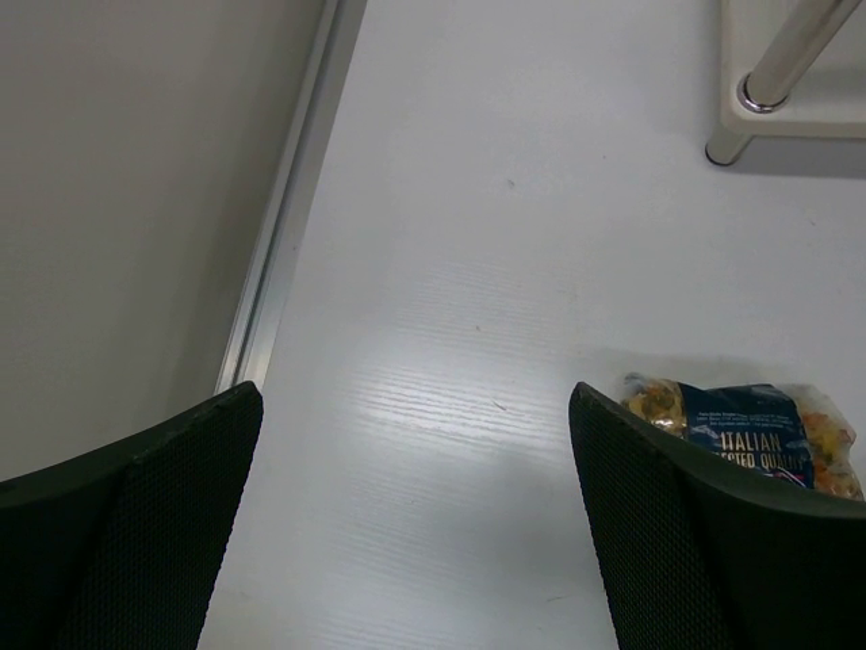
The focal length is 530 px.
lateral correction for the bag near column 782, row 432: Right
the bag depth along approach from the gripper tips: 5.8 centimetres
